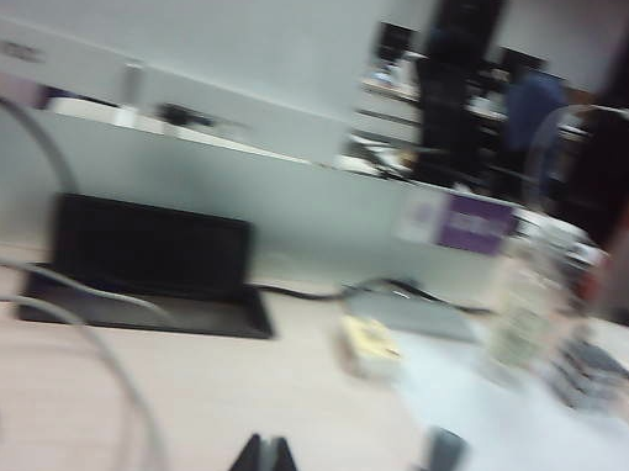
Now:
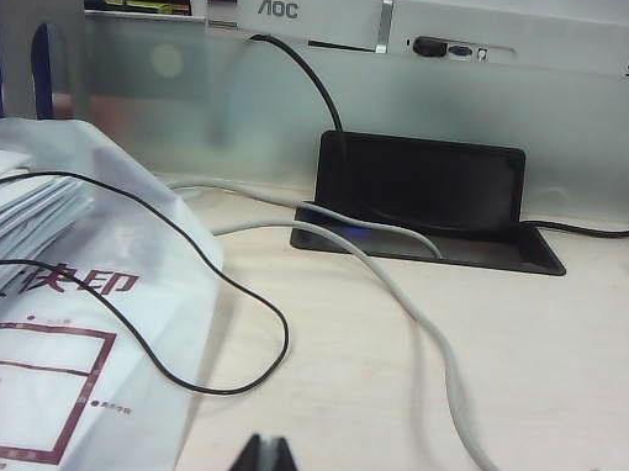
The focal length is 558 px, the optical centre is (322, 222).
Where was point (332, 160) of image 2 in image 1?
[65, 224]
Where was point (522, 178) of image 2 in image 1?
[247, 247]
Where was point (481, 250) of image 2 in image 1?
[207, 315]
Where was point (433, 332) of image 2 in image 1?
[146, 406]
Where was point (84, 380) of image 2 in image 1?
out of view
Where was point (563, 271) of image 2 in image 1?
[275, 335]
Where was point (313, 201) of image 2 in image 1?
[44, 262]
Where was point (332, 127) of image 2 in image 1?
[66, 190]
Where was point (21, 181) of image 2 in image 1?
out of view
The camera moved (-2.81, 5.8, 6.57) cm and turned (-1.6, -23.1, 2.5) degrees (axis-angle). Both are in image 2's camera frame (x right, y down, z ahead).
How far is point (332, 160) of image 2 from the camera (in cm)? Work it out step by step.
Same point in image 1: (65, 224)
Lens distortion: small
With the camera's turn undone = (65, 224) rotated by (1.6, 23.1, -2.5) degrees = (306, 214)
Shift in y = 214 - 160 = 54 px
Pixels from centre = 214 - 222 = -8 px
Depth = (focal length * move down - pixels from centre * move ahead) / shift = (558 * 5.8 - (-8) * 6.57) / 54 = (3236.4 - (-52.56)) / 54 = 3288.96 / 54 = 60.9 cm
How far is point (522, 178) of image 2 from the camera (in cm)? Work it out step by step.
Same point in image 1: (247, 247)
Lens distortion: small
With the camera's turn undone = (247, 247) rotated by (1.6, 23.1, -2.5) degrees = (477, 230)
Shift in y = 230 - 178 = 52 px
Pixels from centre = 230 - 222 = 8 px
Depth = (focal length * move down - pixels from centre * move ahead) / shift = (558 * 5.8 - 8 * 6.57) / 52 = (3236.4 - 52.56) / 52 = 3183.84 / 52 = 61.2 cm
